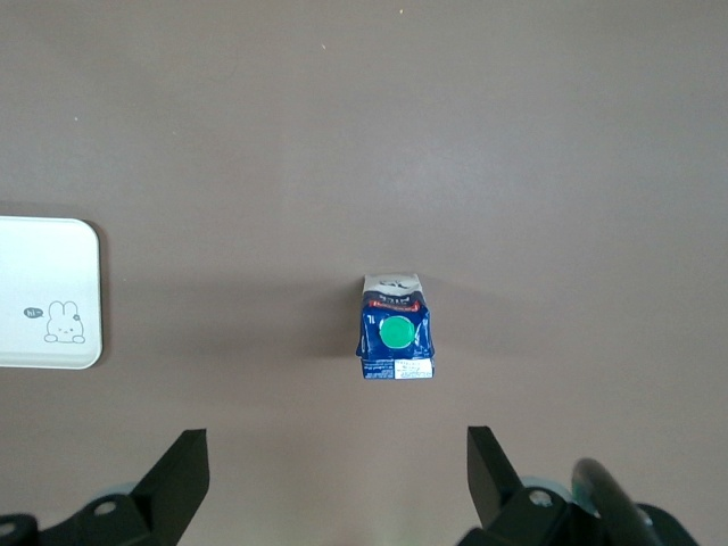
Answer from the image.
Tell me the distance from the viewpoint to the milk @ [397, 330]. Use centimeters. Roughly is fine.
Roughly 43 centimeters from the viewpoint.

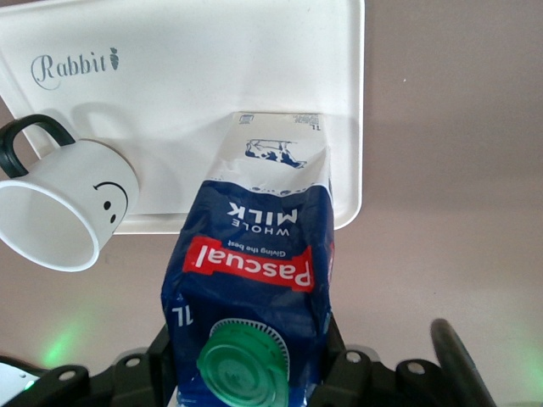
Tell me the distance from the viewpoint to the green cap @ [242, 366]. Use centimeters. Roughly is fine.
Roughly 11 centimeters from the viewpoint.

